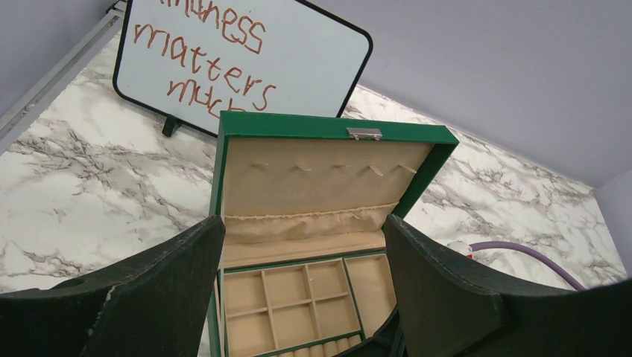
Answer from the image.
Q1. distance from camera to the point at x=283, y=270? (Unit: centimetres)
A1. 36.6

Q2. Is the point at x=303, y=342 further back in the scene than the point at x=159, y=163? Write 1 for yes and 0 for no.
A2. 0

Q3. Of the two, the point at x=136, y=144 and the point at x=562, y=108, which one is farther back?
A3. point at x=562, y=108

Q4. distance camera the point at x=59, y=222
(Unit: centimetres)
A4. 35.2

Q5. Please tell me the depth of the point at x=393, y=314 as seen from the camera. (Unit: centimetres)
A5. 28.4

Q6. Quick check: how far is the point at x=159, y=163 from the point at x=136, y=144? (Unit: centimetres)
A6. 4.1

